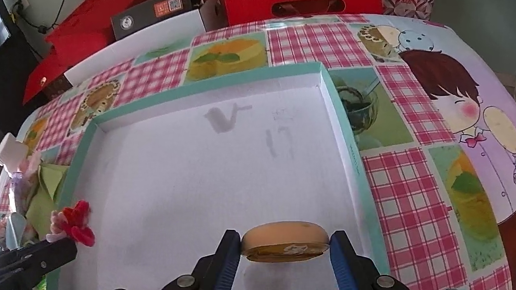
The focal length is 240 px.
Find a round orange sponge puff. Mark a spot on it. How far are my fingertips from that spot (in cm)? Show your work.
Where the fingertips would meet: at (284, 239), depth ~ 12.9 cm
Round orange sponge puff: at (284, 241), depth ~ 10.7 cm
Ahead = object depth - fingertip depth = 10.7 - 12.9 = -2.2 cm
Right of the fingertips ~ 0.0 cm
Down from the fingertips ~ -0.5 cm
Total distance = sqrt(ahead**2 + right**2 + down**2) = sqrt((-2.2)**2 + 0.0**2 + (-0.5)**2) = 2.3 cm
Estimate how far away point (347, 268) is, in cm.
8.6
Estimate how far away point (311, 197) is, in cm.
17.3
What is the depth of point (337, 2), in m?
0.39
